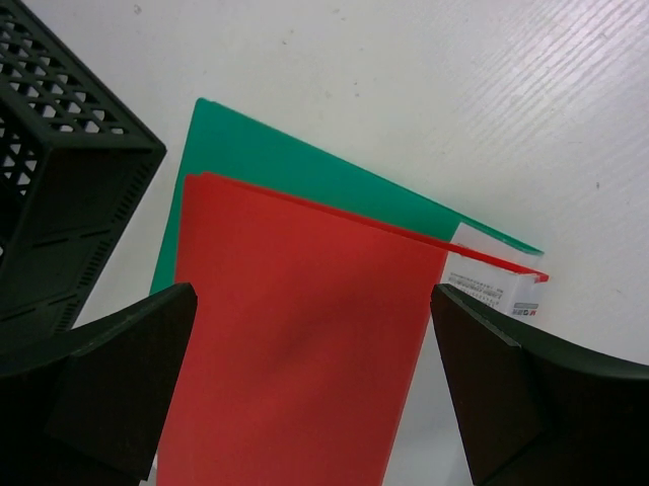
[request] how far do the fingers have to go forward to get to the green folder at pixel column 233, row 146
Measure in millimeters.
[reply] Estimated 145 millimeters.
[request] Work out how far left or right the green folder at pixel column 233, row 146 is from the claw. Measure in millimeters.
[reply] For the green folder at pixel column 233, row 146: 59 millimeters left.
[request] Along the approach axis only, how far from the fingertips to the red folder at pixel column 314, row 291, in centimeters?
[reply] Approx. 5.7 centimeters.
